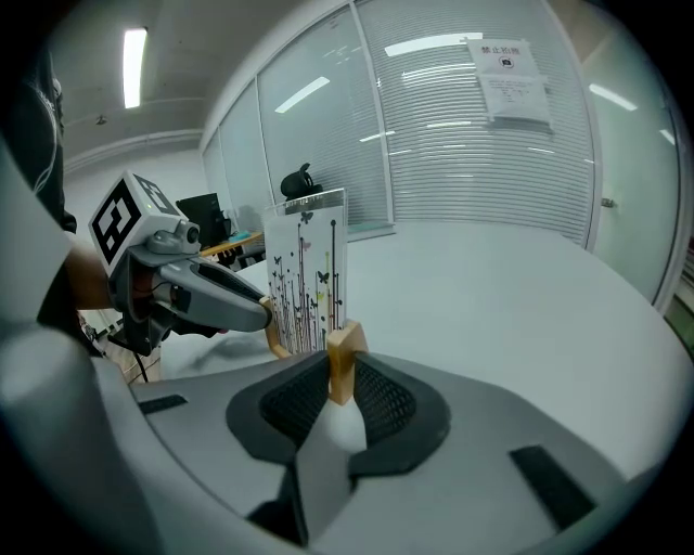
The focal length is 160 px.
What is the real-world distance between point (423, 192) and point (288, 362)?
93.1 centimetres

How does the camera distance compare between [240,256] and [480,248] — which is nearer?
[480,248]

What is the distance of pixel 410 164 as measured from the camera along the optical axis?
72.8 centimetres

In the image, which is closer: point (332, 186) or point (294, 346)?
point (294, 346)

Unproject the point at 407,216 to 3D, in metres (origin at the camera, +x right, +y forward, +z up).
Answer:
(0.345, 0.856, 0.325)

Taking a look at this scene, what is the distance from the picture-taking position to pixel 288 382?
0.071 metres

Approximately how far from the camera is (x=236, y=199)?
6.406 ft

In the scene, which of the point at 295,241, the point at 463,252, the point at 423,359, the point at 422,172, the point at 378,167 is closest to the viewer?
the point at 295,241

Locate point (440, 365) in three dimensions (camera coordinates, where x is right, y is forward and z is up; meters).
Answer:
(0.089, 0.129, -0.086)

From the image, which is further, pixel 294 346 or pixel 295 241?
pixel 294 346

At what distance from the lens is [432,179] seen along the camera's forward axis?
0.704 meters

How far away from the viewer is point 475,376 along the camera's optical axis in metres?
0.109

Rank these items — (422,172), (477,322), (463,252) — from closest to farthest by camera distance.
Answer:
(477,322), (463,252), (422,172)

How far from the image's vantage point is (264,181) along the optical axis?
1.468 metres

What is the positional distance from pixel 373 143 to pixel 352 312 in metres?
0.986

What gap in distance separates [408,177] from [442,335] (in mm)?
869

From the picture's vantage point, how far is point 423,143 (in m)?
0.647

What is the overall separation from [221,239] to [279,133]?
1139mm

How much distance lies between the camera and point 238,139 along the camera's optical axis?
1.442m

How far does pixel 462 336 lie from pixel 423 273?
15.7cm

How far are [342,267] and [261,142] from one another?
1.927 metres

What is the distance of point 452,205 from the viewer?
0.698 meters

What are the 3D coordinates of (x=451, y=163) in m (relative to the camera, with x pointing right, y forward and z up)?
(0.511, 0.618, 0.536)
